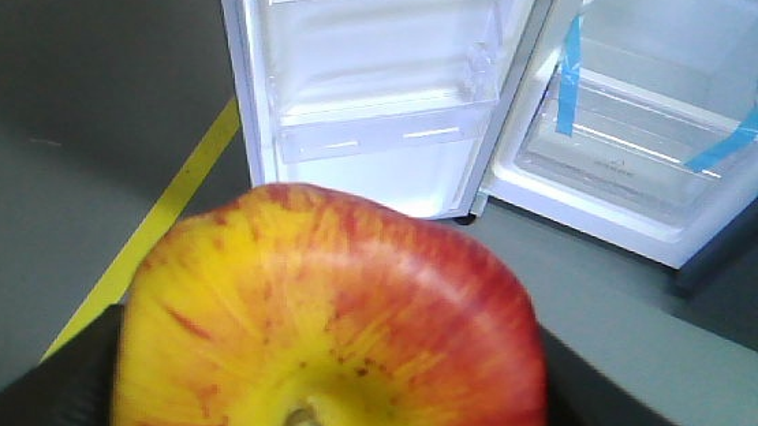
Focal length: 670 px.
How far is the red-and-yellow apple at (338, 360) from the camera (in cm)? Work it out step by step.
Physical size ≈ 6.0 cm
Edge pixels: (119, 360), (542, 360)
Size in pixels = 542 - 119 = 423 px
Depth = focal length × physical size / size in pixels = 670 × 6.0 / 423 = 9.5 cm
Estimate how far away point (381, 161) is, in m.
1.039
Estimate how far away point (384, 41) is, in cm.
81.8
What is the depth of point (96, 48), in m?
1.551
